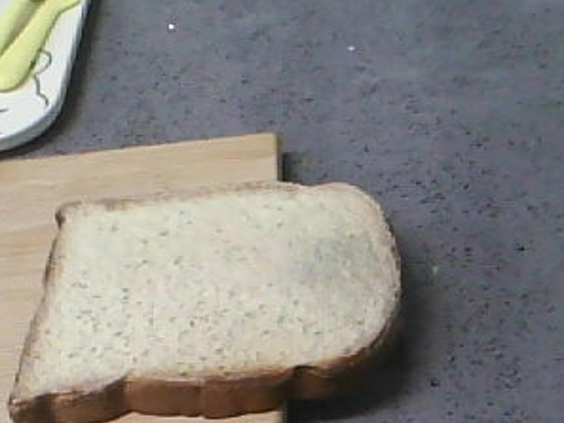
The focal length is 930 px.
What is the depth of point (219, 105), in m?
0.497
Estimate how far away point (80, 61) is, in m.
0.559
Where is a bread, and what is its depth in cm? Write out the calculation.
Location: (230, 300)
Edges: (34, 318), (399, 285)
Size in the image = √((399 - 34)² + (318 - 285)²) = 366 px
Actual size ≈ 13.5 cm
Distance = focal length · actual size / size in the image = 930 · 13.5 / 366 = 34.3 cm
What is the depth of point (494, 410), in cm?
32.4
